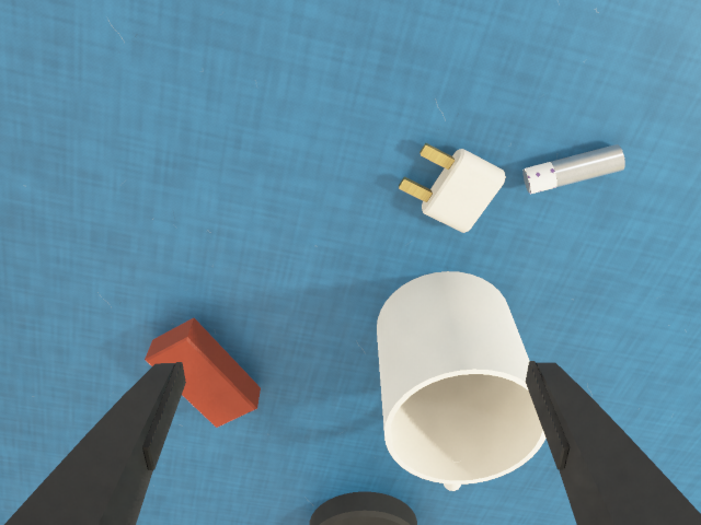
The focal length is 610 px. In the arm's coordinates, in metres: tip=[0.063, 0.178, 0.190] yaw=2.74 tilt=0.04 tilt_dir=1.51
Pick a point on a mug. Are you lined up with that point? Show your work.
Mug: pixel (459, 408)
Where the gripper would land: (347, 59)
Error right in the image ≈ 0.070 m
Error up in the image ≈ -0.208 m
Image right, in the arm's axes = (cos(yaw), sin(yaw)) = (cos(2.74), sin(2.74)) = (-0.920, 0.391)
Image up, in the arm's axes = (-sin(yaw), cos(yaw)) = (-0.391, -0.920)
Move = error right × image right + error up × image up = 0.070 × (-0.920, 0.391) + (-0.208) × (-0.391, -0.920) = (0.017, 0.219) m
Target = tip + move = (0.063, 0.178) + (0.017, 0.219) = (0.080, 0.397) m
Length of the move = √(0.017² + 0.219²) = 0.220 m
Lined up (within 0.02 m)? 0.220 ≥ 0.02, so no
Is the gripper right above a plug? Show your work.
Plug: pixel (457, 187)
Where the gripper would land: (347, 59)
Error right in the image ≈ 0.058 m
Error up in the image ≈ -0.063 m
Image right, in the arm's axes = (cos(yaw), sin(yaw)) = (cos(2.74), sin(2.74)) = (-0.920, 0.391)
Image up, in the arm's axes = (-sin(yaw), cos(yaw)) = (-0.391, -0.920)
Move = error right × image right + error up × image up = 0.058 × (-0.920, 0.391) + (-0.063) × (-0.391, -0.920) = (-0.029, 0.081) m
Target = tip + move = (0.063, 0.178) + (-0.029, 0.081) = (0.034, 0.259) m
Length of the move = √((-0.029)² + 0.081²) = 0.086 m
Lined up (within 0.02 m)? 0.086 ≥ 0.02, so no
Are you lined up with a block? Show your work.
Block: pixel (206, 373)
Where the gripper would land: (347, 59)
Error right in the image ≈ -0.090 m
Error up in the image ≈ -0.188 m
Image right, in the arm's axes = (cos(yaw), sin(yaw)) = (cos(2.74), sin(2.74)) = (-0.920, 0.391)
Image up, in the arm's axes = (-sin(yaw), cos(yaw)) = (-0.391, -0.920)
Move = error right × image right + error up × image up = -0.090 × (-0.920, 0.391) + (-0.188) × (-0.391, -0.920) = (0.156, 0.138) m
Target = tip + move = (0.063, 0.178) + (0.156, 0.138) = (0.219, 0.316) m
Length of the move = √(0.156² + 0.138²) = 0.208 m
Lined up (within 0.02 m)? 0.208 ≥ 0.02, so no
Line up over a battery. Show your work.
Battery: pixel (574, 168)
Where the gripper would land: (347, 59)
Error right in the image ≈ 0.119 m
Error up in the image ≈ -0.054 m
Image right, in the arm's axes = (cos(yaw), sin(yaw)) = (cos(2.74), sin(2.74)) = (-0.920, 0.391)
Image up, in the arm's axes = (-sin(yaw), cos(yaw)) = (-0.391, -0.920)
Move = error right × image right + error up × image up = 0.119 × (-0.920, 0.391) + (-0.054) × (-0.391, -0.920) = (-0.088, 0.096) m
Target = tip + move = (0.063, 0.178) + (-0.088, 0.096) = (-0.025, 0.274) m
Length of the move = √((-0.088)² + 0.096²) = 0.130 m
Already lined up (within 0.02 m)? 0.130 ≥ 0.02, so no
